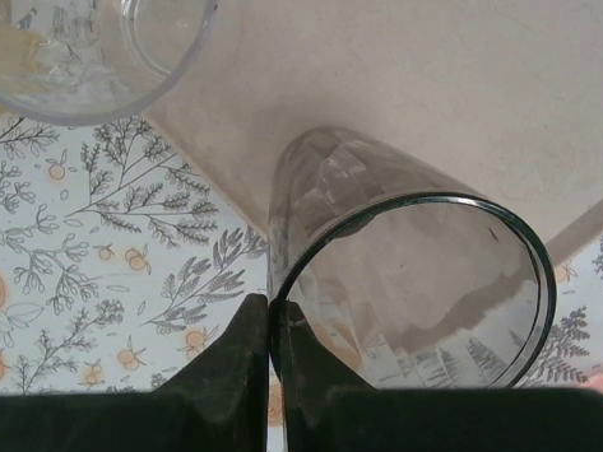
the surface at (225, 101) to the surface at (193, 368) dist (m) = 0.20
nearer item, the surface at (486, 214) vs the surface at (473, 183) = surface at (486, 214)
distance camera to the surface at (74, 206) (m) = 0.29
